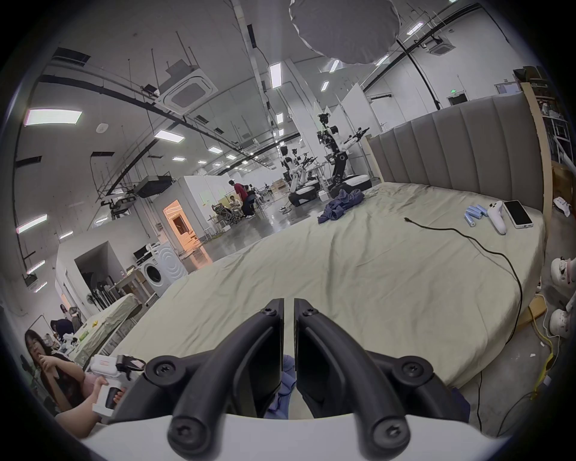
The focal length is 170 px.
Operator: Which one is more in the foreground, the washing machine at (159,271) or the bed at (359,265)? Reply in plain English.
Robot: Going with the bed.
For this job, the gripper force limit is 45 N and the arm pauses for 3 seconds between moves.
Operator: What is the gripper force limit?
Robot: 45 N
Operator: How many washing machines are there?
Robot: There is one washing machine.
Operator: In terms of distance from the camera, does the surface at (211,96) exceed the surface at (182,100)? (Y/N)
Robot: Y.
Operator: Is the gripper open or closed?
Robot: Nearly closed
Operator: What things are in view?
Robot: A bed with a grey headboard, blue cloths, a black cable, a phone, a washing machine, robots and people are in view.
